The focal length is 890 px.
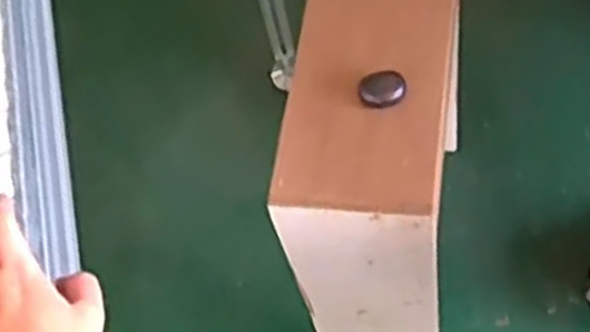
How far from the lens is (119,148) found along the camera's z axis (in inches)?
75.35

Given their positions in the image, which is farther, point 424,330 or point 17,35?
point 424,330

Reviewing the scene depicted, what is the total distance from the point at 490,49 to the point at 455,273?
0.556 metres

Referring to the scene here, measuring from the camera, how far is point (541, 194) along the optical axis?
5.705 feet

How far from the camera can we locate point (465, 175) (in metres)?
1.758

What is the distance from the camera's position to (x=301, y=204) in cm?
112.4

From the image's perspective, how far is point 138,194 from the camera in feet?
6.171

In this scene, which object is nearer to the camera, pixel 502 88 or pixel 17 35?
pixel 17 35

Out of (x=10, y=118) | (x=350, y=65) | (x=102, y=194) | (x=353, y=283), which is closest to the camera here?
(x=10, y=118)

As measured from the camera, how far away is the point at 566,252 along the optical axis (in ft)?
5.573

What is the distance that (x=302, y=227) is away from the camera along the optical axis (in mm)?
1158

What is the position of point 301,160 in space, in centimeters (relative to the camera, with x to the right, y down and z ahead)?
(0.9, -0.6, 115.3)

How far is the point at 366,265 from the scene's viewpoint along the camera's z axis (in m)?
1.260

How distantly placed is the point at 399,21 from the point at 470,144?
0.670 m

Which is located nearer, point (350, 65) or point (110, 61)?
point (350, 65)

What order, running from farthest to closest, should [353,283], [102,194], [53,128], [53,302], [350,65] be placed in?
[102,194] > [353,283] > [350,65] > [53,128] > [53,302]

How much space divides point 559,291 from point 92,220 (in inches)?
36.83

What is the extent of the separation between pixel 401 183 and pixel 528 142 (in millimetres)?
855

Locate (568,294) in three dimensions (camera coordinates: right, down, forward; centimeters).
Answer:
(52.1, 24.7, 165.6)

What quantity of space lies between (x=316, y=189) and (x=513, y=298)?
0.680 m

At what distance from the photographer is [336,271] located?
4.228 feet

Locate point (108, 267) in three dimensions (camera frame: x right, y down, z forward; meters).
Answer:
(-0.363, 0.201, 1.821)

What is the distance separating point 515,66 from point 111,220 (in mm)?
919
